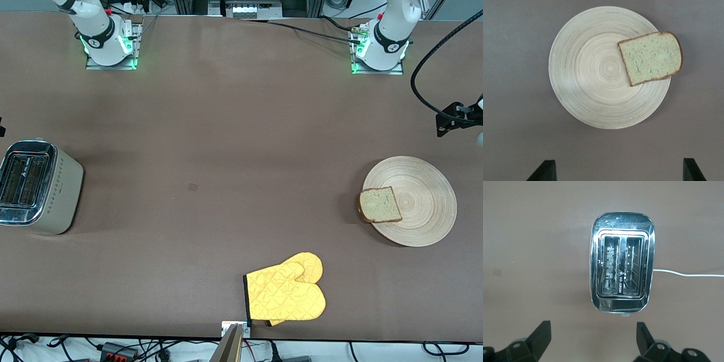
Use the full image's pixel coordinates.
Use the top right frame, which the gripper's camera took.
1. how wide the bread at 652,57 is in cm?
About 14.2 cm across.
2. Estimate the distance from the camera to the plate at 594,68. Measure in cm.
About 55.5 cm from the camera.
